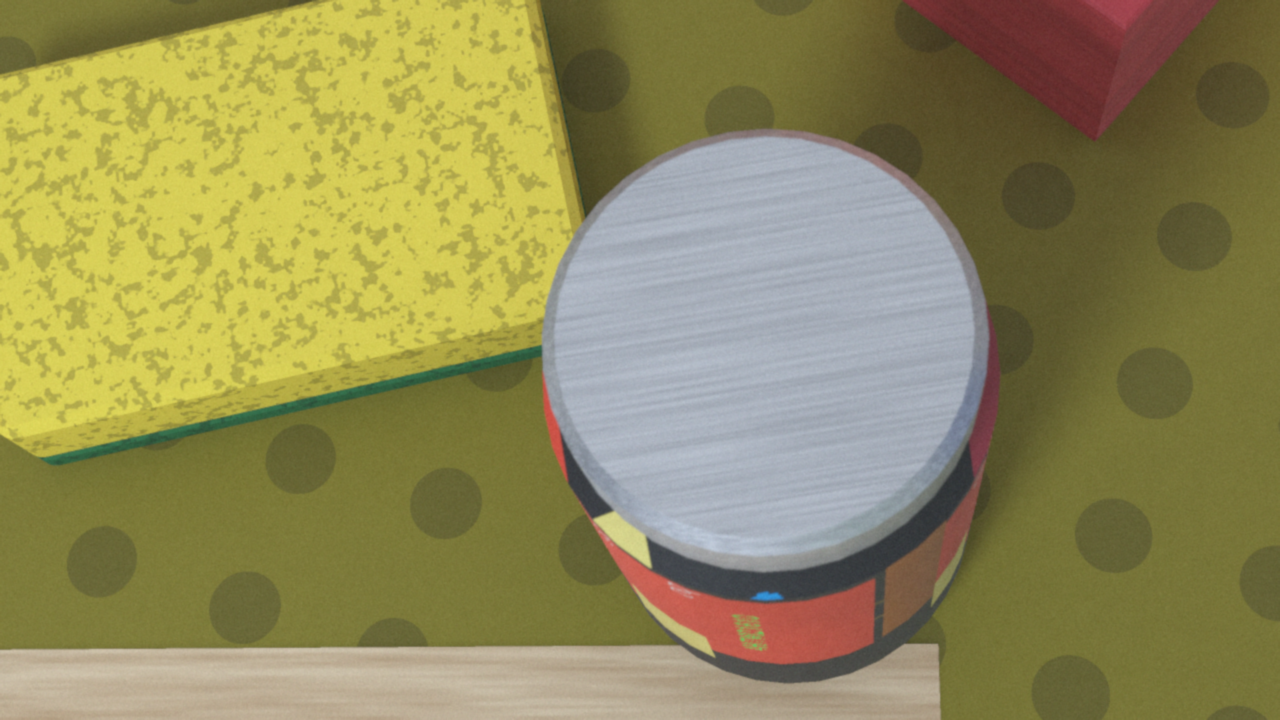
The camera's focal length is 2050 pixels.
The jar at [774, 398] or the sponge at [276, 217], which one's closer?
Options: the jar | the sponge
the jar
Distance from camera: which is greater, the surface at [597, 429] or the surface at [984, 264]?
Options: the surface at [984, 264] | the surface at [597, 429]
the surface at [984, 264]
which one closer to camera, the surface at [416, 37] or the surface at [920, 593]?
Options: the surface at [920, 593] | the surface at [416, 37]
the surface at [920, 593]
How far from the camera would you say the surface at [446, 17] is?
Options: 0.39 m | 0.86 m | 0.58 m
0.39 m
